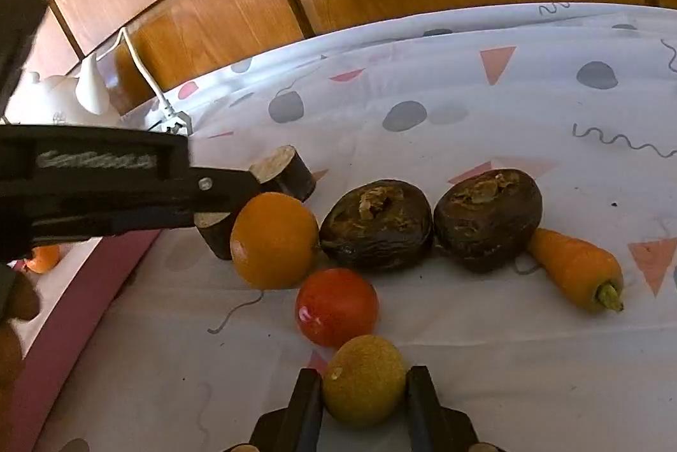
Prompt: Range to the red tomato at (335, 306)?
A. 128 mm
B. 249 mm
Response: A

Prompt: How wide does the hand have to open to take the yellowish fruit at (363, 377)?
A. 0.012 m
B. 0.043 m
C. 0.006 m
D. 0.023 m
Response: D

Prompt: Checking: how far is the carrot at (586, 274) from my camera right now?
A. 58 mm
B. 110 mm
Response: B

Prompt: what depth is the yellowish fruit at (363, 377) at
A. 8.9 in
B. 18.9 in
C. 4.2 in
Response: C

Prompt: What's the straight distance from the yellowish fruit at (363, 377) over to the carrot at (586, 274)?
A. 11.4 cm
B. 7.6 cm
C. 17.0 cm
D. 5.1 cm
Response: B

